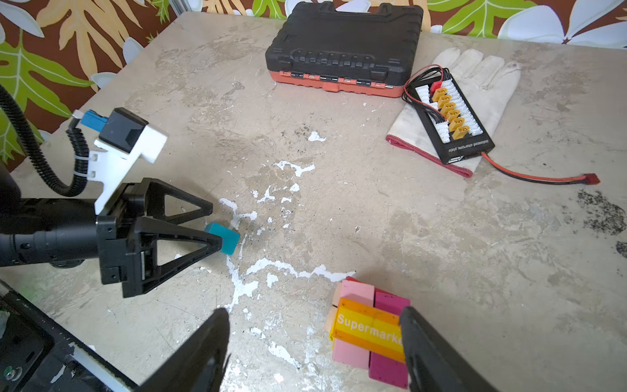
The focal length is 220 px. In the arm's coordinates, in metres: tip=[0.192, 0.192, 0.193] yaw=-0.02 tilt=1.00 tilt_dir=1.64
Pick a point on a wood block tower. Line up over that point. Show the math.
Wood block tower: pixel (353, 350)
Spot straight below the gripper: (331, 326)
Gap right in the image ≈ 0.019 m
Gap up in the image ≈ -0.016 m
Image right, in the arm's axes = (cos(yaw), sin(yaw)) = (cos(-0.02), sin(-0.02)) = (1.000, -0.020)
Image up, in the arm's axes = (-sin(yaw), cos(yaw)) = (0.020, 1.000)
Move = gap right × image right + gap up × image up = 0.019 × (1.000, -0.020) + (-0.016) × (0.020, 1.000) = (0.019, -0.016) m
Target = tip + move = (0.192, 0.192) + (0.019, -0.016) = (0.211, 0.176) m
Distance to move = √(0.019² + (-0.016)²) = 0.025 m
Lined up to begin with (within 0.02 m)? 0.025 ≥ 0.02, so no
